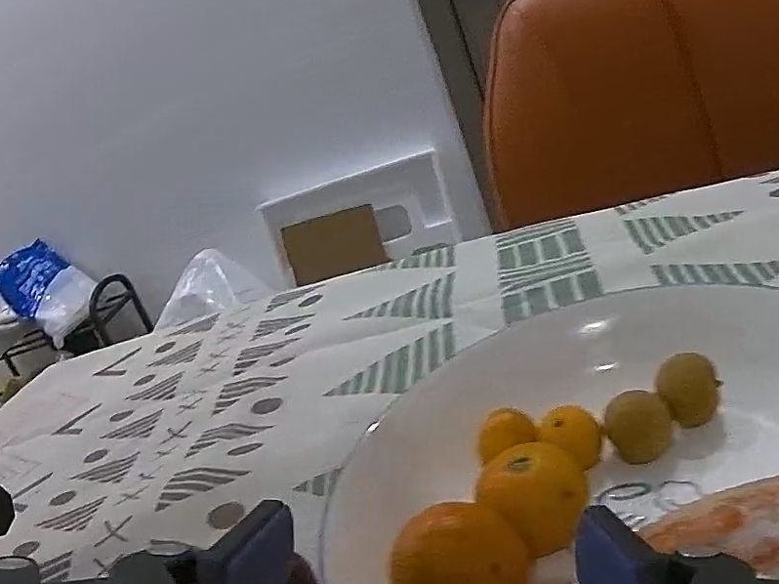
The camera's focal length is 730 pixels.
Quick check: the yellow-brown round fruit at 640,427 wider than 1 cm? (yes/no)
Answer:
yes
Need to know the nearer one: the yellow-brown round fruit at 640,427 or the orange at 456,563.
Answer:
The orange is nearer.
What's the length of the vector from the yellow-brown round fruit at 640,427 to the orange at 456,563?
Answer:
92 mm or so.
